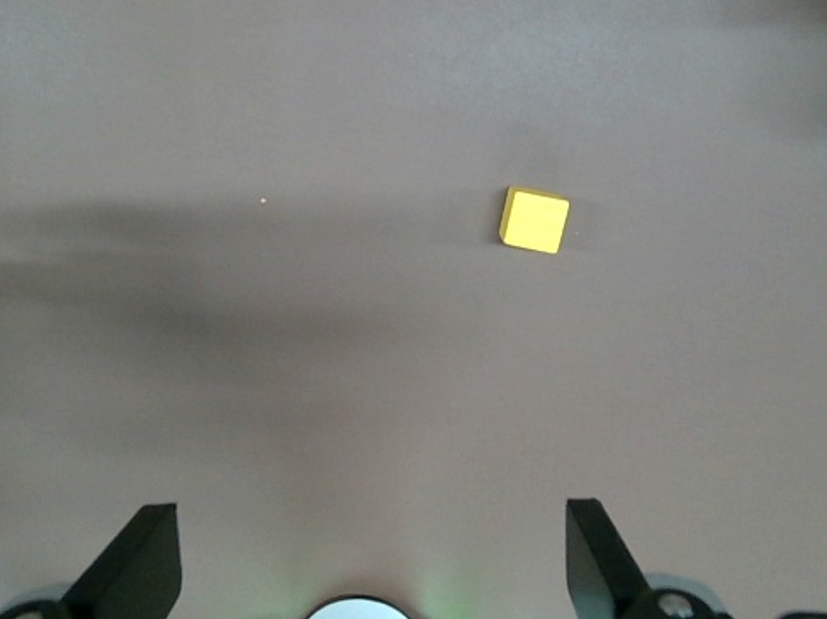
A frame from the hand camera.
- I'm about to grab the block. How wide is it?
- 6 cm.
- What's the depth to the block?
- 59 cm.
